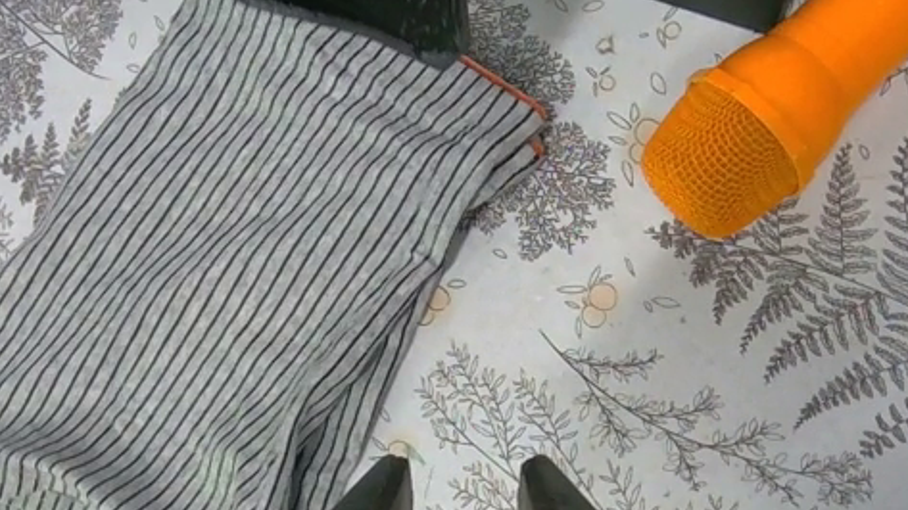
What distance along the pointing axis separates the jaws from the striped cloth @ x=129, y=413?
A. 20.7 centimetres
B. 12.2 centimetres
B
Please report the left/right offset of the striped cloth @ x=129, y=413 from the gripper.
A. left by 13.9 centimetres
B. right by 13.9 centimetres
A
